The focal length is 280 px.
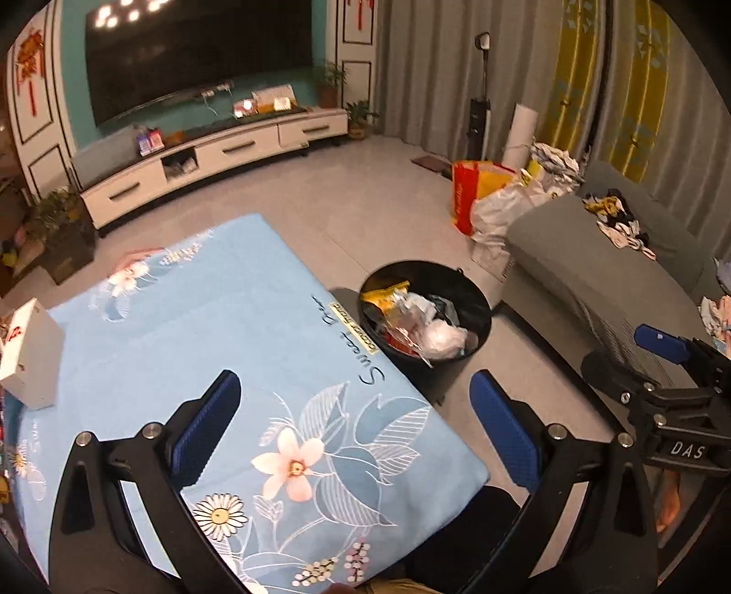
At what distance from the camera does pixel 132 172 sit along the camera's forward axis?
3.881 feet

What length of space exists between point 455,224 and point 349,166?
0.913m

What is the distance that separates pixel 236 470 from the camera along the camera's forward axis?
26.5cm

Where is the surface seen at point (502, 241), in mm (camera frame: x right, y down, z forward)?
(597, -209, 1005)

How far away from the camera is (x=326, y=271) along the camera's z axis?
1.107m

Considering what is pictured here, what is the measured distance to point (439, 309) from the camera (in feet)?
1.791

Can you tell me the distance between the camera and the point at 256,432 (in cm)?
30.1

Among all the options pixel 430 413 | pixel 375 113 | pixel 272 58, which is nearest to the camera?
pixel 430 413

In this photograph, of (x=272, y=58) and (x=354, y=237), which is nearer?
(x=354, y=237)

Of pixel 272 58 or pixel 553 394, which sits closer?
pixel 553 394

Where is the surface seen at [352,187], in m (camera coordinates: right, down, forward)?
(-0.006, -0.641, 1.613)

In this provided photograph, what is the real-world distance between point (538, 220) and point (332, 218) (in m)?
0.949

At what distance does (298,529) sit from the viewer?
0.732 ft

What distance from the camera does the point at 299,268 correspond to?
49.8 centimetres

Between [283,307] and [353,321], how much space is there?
0.375 feet

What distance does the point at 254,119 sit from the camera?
158.1cm

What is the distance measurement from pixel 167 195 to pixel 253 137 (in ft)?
2.391

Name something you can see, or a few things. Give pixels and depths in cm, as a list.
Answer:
- light-blue floral tablecloth (204, 328): 40.1 cm
